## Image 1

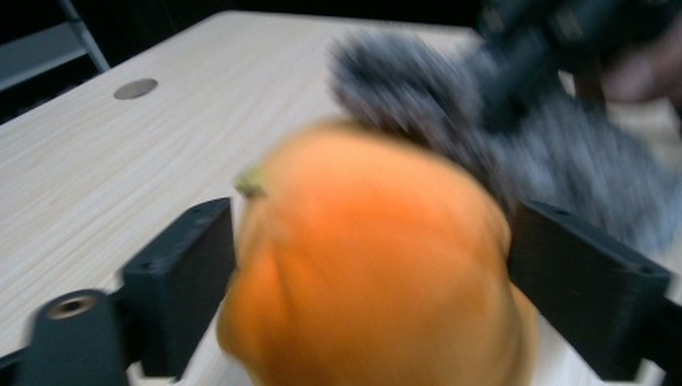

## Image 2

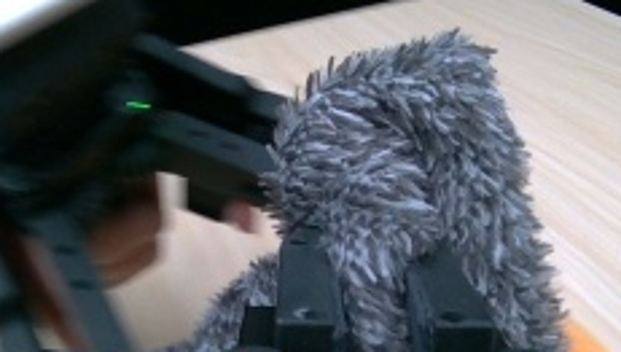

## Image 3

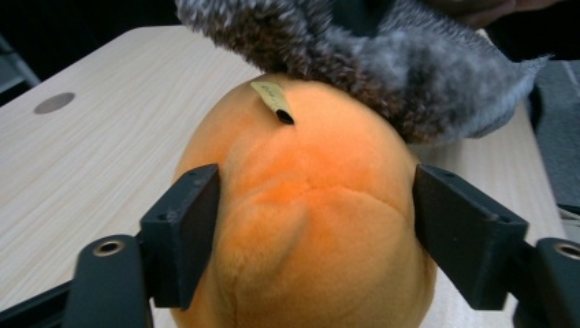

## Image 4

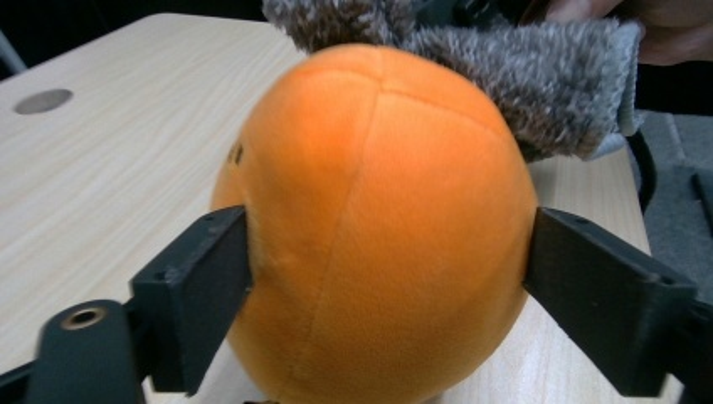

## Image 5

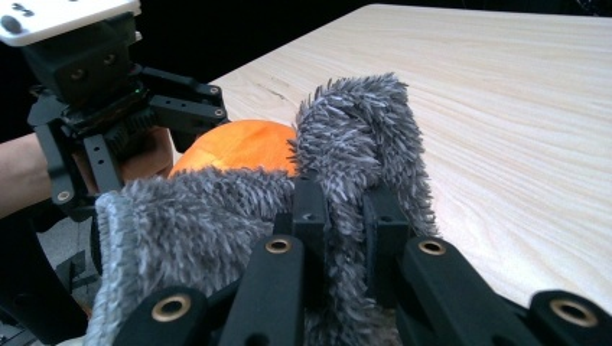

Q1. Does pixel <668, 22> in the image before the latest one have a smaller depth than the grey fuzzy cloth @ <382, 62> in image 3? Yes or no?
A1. no

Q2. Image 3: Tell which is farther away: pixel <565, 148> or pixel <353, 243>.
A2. pixel <565, 148>

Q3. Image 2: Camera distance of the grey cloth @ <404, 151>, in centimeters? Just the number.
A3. 9.2

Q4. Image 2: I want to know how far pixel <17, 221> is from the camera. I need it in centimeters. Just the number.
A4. 14.8

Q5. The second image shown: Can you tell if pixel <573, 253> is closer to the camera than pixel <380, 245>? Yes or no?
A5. no

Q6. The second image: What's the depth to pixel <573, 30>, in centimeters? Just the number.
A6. 56.1

